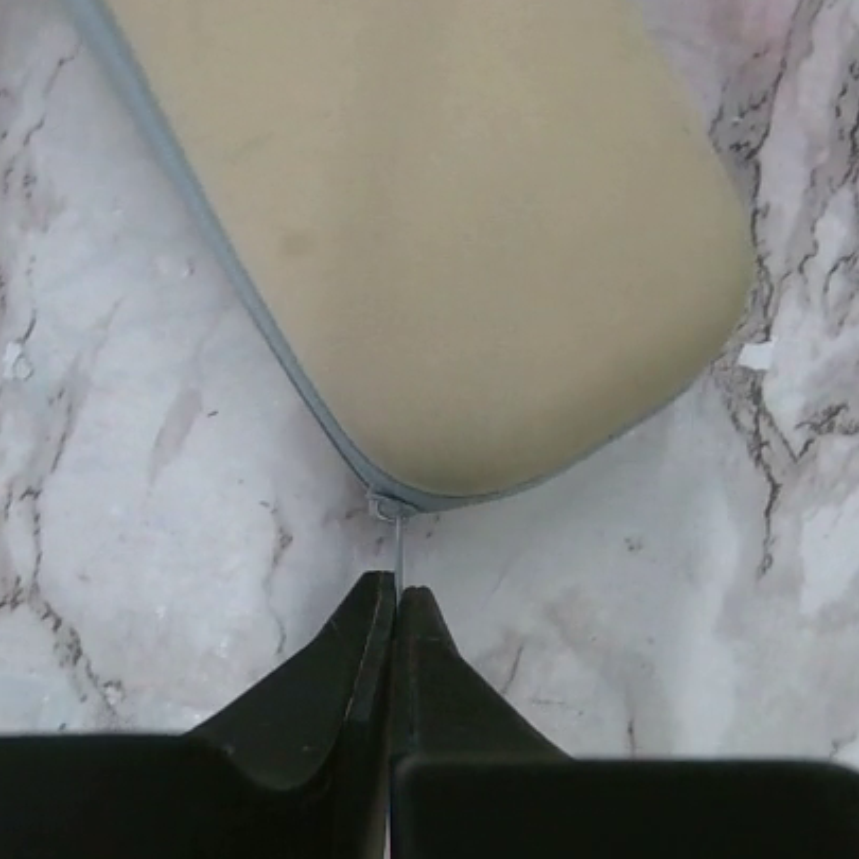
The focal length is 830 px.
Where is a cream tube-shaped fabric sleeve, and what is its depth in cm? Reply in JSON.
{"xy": [471, 196], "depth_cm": 11.2}
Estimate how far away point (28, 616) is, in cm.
16.1
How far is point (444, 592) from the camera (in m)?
0.166
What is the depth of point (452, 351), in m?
0.112
